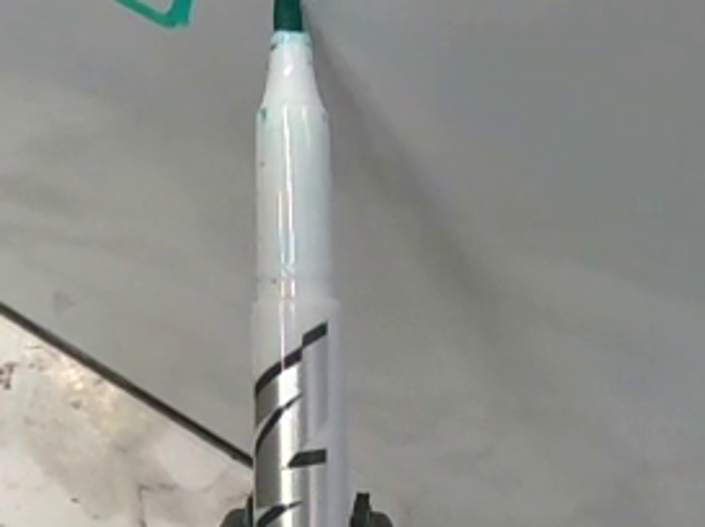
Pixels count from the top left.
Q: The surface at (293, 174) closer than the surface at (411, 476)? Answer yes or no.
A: Yes
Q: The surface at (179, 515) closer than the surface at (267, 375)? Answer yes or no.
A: No
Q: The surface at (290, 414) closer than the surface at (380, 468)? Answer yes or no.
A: Yes
